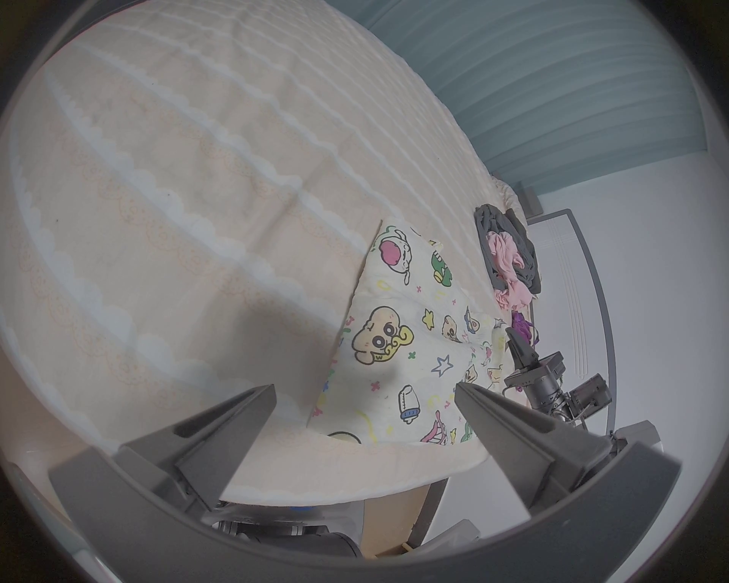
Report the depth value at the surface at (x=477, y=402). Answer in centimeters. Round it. 7 cm
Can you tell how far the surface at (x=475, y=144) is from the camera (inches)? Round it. 43 in
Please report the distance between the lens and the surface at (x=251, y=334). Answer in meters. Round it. 0.11 m
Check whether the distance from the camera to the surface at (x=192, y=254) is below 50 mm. No
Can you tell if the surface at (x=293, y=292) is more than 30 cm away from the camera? No
